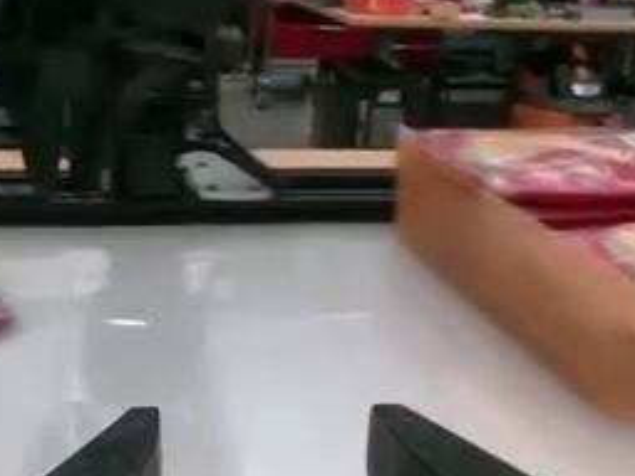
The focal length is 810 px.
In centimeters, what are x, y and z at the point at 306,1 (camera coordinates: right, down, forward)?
(-5.9, -92.0, 323.2)

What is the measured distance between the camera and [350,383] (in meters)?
0.384

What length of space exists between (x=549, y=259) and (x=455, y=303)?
0.277 ft

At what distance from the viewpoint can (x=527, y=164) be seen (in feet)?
1.659

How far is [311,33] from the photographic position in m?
3.442

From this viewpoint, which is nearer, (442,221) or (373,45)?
(442,221)

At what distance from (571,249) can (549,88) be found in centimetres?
289.6

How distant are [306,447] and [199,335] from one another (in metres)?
0.101

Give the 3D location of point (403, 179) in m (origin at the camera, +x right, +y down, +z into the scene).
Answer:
(0.053, -0.037, 0.539)

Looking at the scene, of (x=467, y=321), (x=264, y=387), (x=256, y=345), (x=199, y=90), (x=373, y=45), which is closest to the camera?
(x=264, y=387)

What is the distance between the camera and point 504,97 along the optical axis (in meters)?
3.076

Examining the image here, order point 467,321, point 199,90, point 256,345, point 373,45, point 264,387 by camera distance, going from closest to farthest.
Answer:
point 264,387
point 256,345
point 467,321
point 199,90
point 373,45

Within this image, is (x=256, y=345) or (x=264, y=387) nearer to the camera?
(x=264, y=387)

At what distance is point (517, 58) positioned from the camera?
10.642 ft

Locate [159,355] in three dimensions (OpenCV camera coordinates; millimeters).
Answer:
(-78, 58, 384)

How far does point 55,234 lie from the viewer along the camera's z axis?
501mm

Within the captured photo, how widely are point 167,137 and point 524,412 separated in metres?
0.288

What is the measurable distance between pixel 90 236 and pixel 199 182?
0.090 meters

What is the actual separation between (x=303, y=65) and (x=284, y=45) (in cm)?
13.0

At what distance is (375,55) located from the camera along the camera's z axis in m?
3.133

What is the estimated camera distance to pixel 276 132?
136.27 inches

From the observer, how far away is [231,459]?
31.8 cm

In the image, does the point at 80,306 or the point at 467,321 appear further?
the point at 467,321
